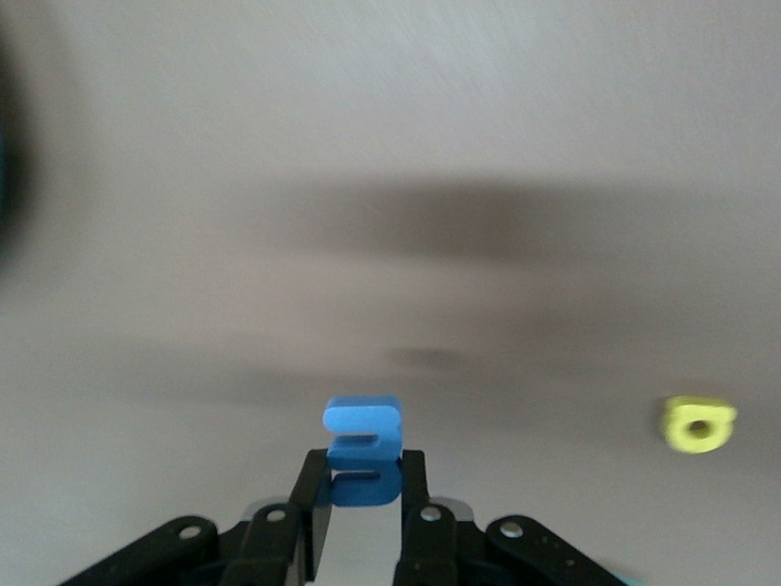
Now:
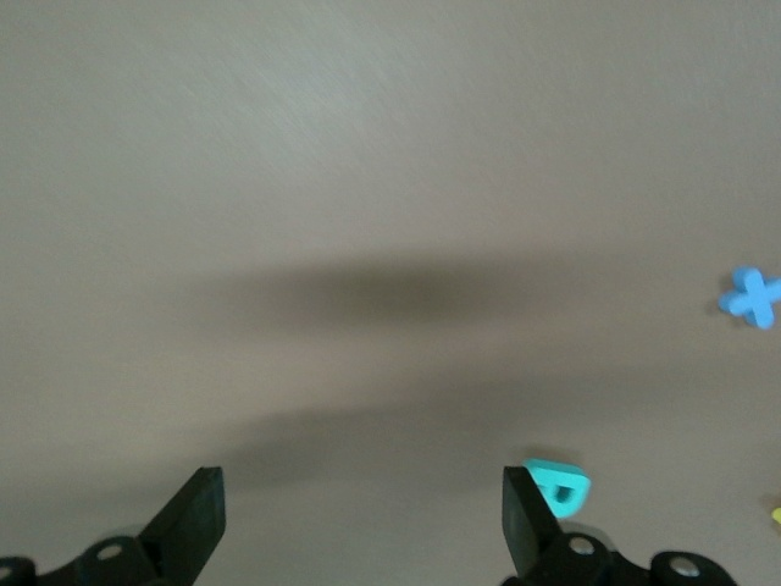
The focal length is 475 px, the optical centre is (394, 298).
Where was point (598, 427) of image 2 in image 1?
[669, 563]
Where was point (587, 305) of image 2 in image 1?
[694, 463]
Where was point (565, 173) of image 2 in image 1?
[713, 346]
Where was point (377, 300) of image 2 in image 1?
[492, 413]
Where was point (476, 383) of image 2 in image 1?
[563, 499]
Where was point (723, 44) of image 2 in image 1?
out of view
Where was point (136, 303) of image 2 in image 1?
[281, 366]
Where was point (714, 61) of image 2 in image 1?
out of view
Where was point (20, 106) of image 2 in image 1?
[219, 191]
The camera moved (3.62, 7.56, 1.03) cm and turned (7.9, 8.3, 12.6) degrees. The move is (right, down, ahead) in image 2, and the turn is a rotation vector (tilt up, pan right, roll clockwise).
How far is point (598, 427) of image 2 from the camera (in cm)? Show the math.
Match in image 1: (669, 563)
Lens distortion: small
Without the rotation = (669, 563) rotated by (-7.9, -8.3, -12.6) degrees = (658, 568)
Disparity in y = 568 - 427 = 141 px
Pixels from centre = 568 - 298 = 270 px
Depth = (focal length · move down - pixels from centre · move ahead) / disparity = (475 · 7.56 - 270 · 1.03) / 141 = (3591 - 278.1) / 141 = 3312.9 / 141 = 23.5 cm
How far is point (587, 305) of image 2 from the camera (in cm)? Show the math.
Match in image 1: (694, 463)
Lens distortion: small
Without the rotation = (694, 463) rotated by (-7.9, -8.3, -12.6) degrees = (651, 461)
Disparity in y = 461 - 305 = 156 px
Pixels from centre = 461 - 298 = 163 px
Depth = (focal length · move down - pixels from centre · move ahead) / disparity = (475 · 7.56 - 163 · 1.03) / 156 = (3591 - 167.89) / 156 = 3423.11 / 156 = 21.9 cm
